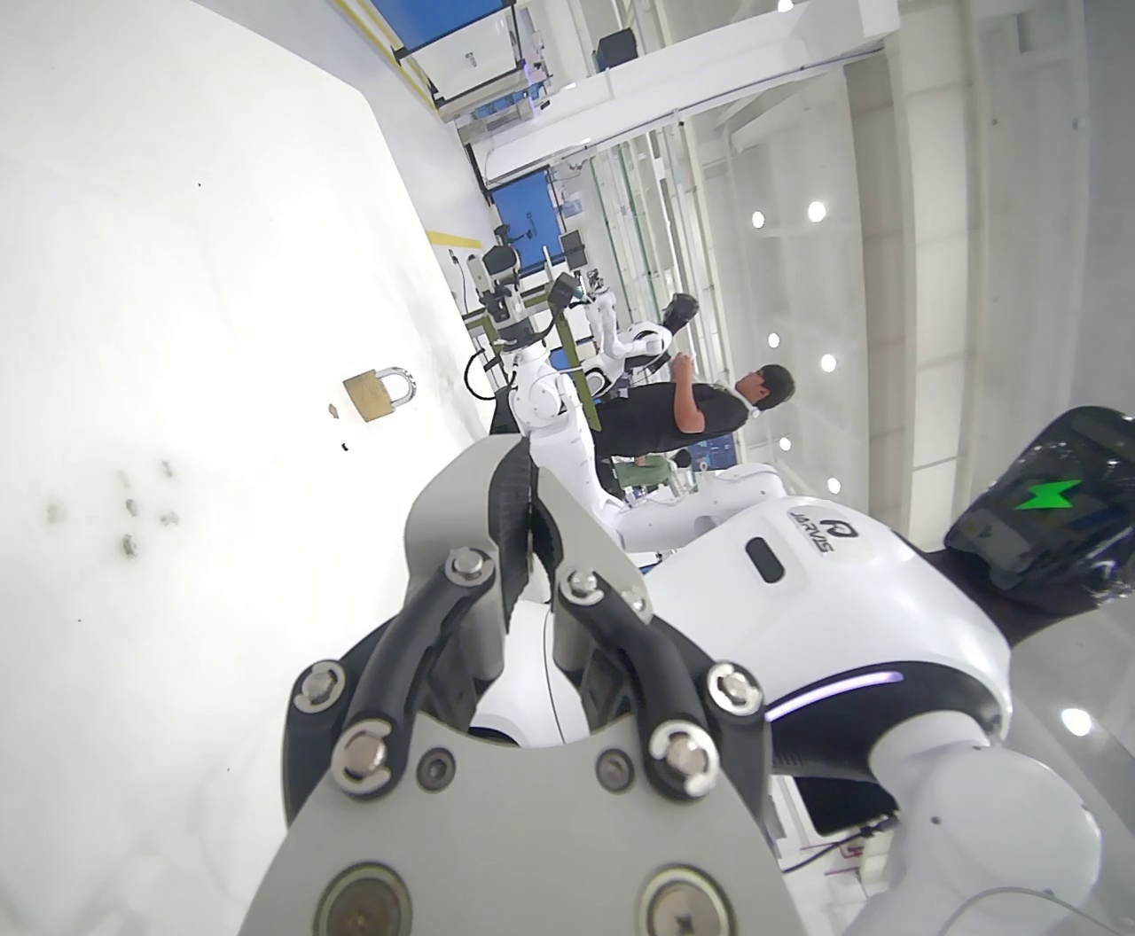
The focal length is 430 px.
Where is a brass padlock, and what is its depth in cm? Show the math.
Position in the image: (368, 391)
Opposite edges: (374, 370), (391, 412)
Span in pixels = √((391 - 374)² + (412 - 370)²) = 45 px
Physical span ≈ 4.2 cm
Depth = focal length × physical span / span in pixels = 430 × 4.2 / 45 = 40.1 cm
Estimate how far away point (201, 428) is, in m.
0.239
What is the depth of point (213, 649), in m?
0.209
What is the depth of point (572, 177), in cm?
508.4
